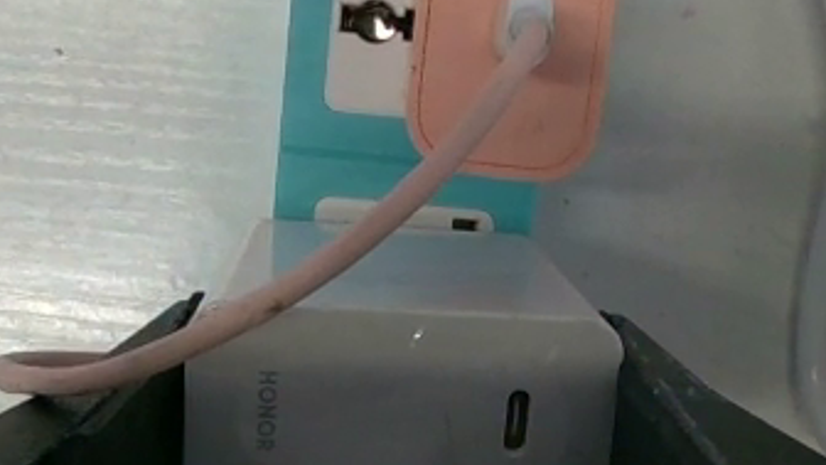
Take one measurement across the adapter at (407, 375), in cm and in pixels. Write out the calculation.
Actual size ≈ 5.3 cm
Opposite edges: (187, 370), (613, 381)
Size in pixels = √((613 - 187)² + (381 - 370)²) = 426 px
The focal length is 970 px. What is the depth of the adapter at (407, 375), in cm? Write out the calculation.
Depth = focal length · actual size / size in pixels = 970 · 5.3 / 426 = 12.1 cm
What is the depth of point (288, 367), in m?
0.117
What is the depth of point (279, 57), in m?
0.202
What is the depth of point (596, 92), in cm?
13.6
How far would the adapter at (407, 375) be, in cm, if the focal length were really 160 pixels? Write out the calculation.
Depth = focal length · actual size / size in pixels = 160 · 5.3 / 426 = 2.0 cm
